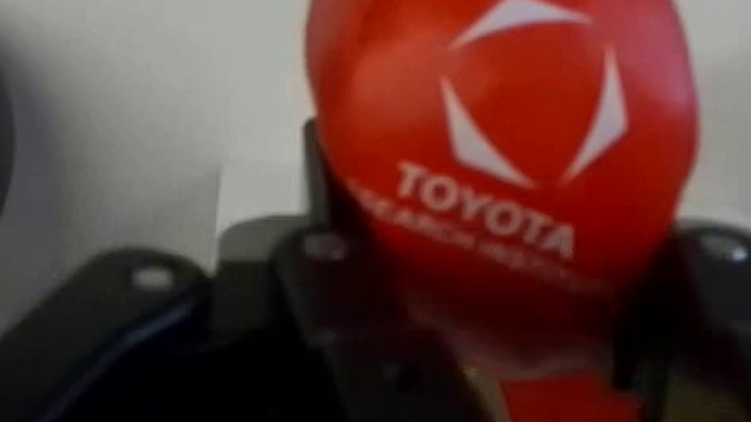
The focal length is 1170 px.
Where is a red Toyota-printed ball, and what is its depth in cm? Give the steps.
Position in the image: (501, 40)
Opposite edges: (357, 204), (674, 3)
Size in the image = √((674 - 357)² + (204 - 3)²) = 375 px
Physical size ≈ 4.4 cm
Depth = focal length × physical size / size in the image = 1170 × 4.4 / 375 = 13.7 cm
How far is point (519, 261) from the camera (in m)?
0.132
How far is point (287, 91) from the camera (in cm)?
28.7
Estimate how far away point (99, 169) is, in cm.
29.4
